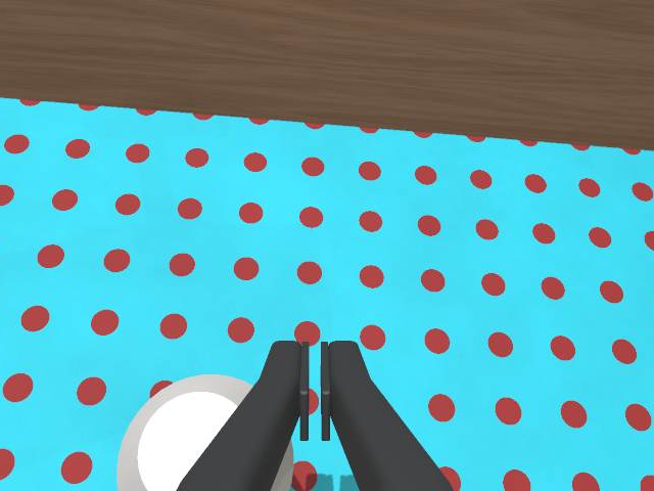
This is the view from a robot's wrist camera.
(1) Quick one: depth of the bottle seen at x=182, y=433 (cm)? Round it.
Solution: Close to 15 cm.
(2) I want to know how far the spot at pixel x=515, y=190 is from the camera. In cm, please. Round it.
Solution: It's roughly 33 cm from the lens.
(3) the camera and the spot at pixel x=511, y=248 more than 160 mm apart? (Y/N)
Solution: Y.
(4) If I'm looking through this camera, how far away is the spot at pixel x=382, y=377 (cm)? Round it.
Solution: Depth: 28 cm.
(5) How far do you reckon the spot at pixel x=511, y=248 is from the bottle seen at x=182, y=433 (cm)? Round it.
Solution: About 22 cm apart.
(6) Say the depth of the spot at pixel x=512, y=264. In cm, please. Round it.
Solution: Somewhere near 31 cm.
